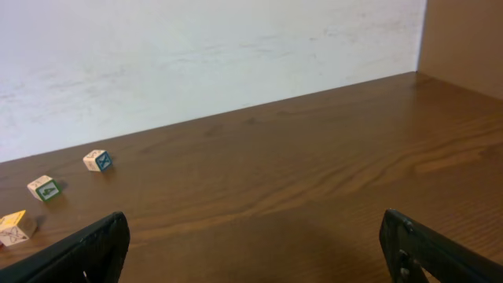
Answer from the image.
| gap fingertips the yellow cube at (14, 226) (cm) | 39.9 |
